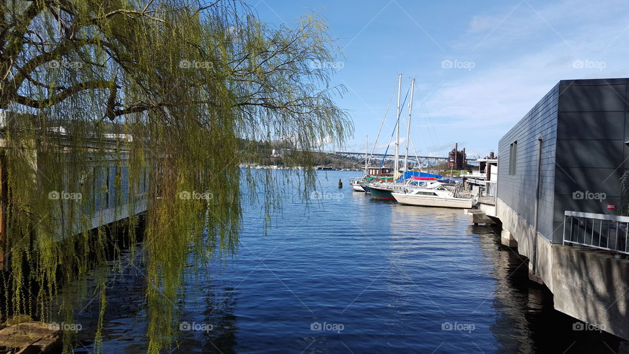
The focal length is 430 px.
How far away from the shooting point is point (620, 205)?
31.6 feet

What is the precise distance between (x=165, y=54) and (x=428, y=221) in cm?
3278

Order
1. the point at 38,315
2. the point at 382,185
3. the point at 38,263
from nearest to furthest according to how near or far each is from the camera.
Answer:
the point at 38,263 → the point at 38,315 → the point at 382,185

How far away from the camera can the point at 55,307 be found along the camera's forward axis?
11.6 m

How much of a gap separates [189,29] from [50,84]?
1802 millimetres

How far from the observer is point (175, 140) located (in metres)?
5.46

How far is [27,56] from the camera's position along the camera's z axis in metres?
4.93

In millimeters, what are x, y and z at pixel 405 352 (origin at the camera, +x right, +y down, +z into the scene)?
(2138, 4100, 10016)

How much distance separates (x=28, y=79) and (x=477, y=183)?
61.9 meters

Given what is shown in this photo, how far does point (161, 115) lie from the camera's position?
5.35 metres

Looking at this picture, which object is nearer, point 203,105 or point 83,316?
point 203,105

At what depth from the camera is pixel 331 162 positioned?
815cm

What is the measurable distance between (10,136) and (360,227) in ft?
88.5

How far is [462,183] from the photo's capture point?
7162 cm

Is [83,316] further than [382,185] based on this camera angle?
No

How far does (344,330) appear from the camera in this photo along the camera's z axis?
11.1 metres

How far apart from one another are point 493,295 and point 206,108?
41.7ft

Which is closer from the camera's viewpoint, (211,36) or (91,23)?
(91,23)

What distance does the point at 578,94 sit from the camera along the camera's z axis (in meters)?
9.77

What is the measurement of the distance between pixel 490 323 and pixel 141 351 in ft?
29.9

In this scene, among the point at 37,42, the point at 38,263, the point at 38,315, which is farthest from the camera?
the point at 38,315

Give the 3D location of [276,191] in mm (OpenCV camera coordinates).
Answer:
(-632, 247, 7180)

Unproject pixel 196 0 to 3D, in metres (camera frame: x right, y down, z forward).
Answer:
(-1.60, -2.39, 5.79)
